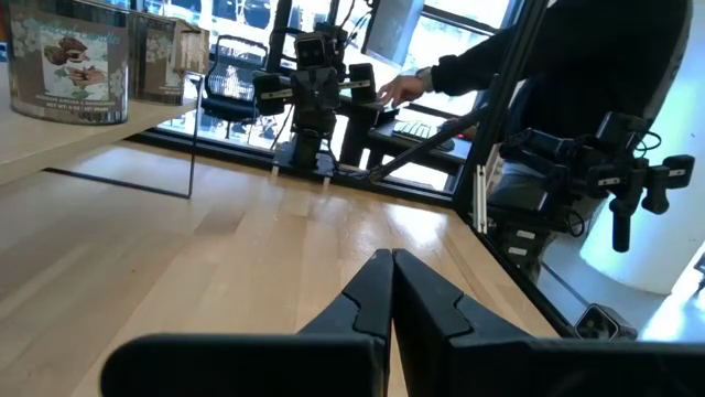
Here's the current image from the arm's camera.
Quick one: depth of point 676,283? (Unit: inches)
111 in.
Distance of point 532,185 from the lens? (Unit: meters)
0.89 m.
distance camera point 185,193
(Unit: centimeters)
54 cm.
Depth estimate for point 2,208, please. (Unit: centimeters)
39 cm.
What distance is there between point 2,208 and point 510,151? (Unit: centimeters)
97 cm.
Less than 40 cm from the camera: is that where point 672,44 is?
No.
